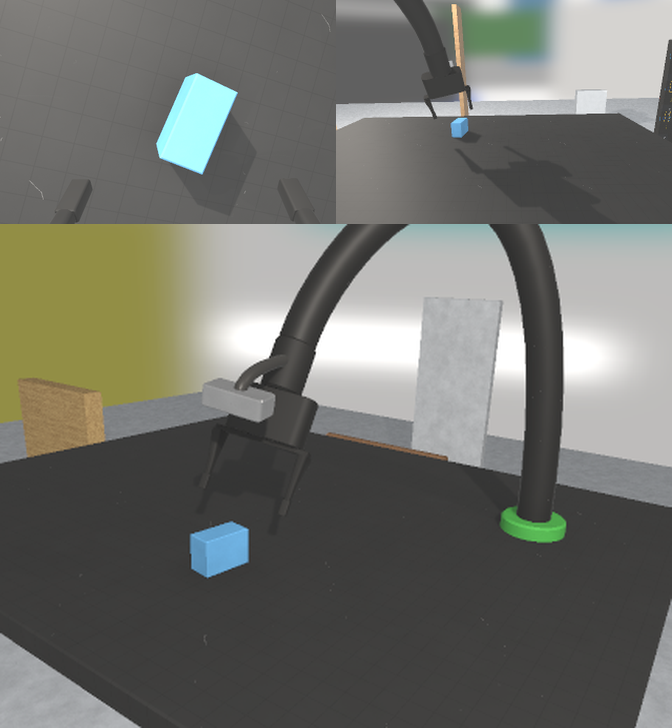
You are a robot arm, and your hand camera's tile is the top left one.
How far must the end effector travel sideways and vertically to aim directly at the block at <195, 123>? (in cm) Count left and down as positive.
-0.7, -1.1
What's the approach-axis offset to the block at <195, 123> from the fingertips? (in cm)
4.1
